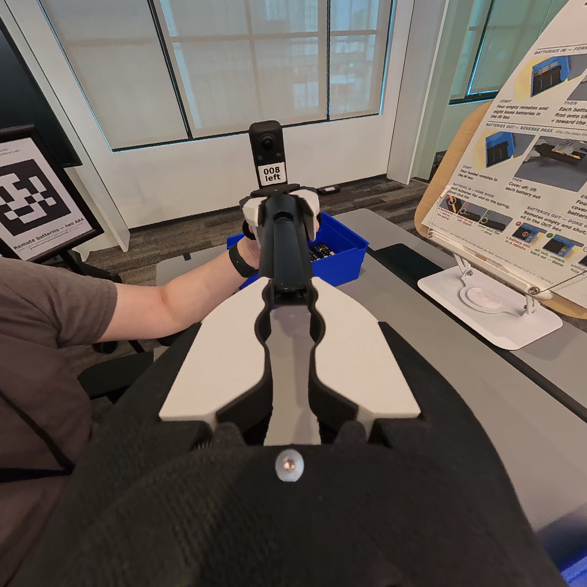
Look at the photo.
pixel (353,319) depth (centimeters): 9.6
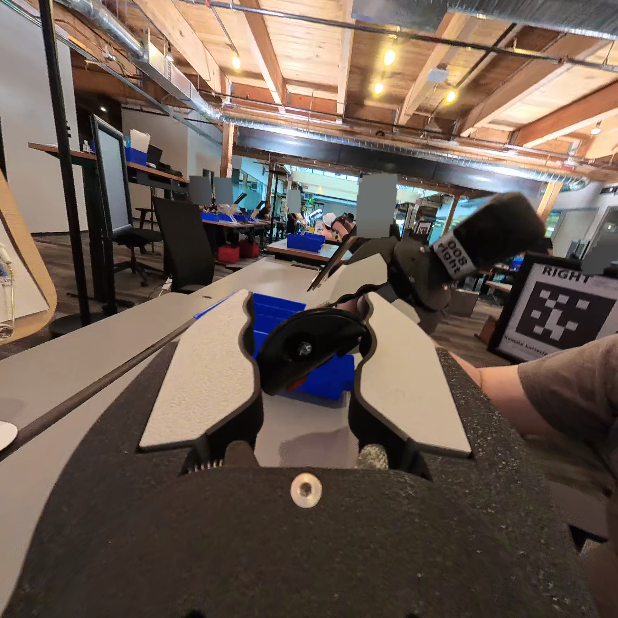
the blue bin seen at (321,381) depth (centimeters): 45.2
